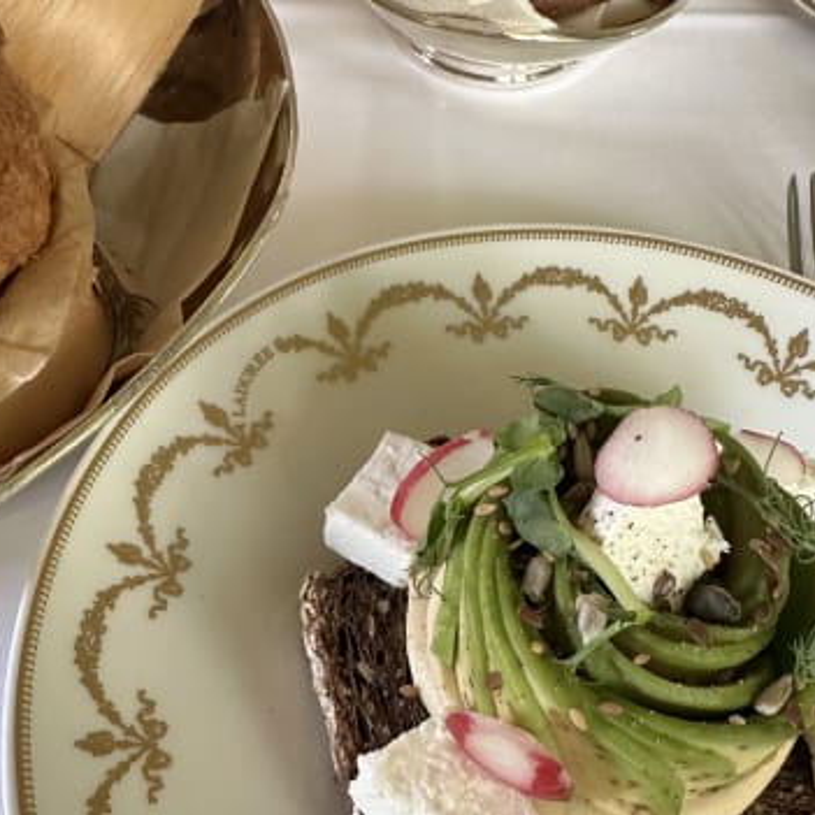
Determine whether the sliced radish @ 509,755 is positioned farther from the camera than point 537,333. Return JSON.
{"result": false}
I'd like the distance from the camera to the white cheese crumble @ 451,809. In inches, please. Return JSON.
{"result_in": 14.0}
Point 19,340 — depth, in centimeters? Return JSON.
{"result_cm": 38.1}
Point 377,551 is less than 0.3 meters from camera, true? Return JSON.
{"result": false}
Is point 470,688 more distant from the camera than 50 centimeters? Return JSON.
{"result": false}
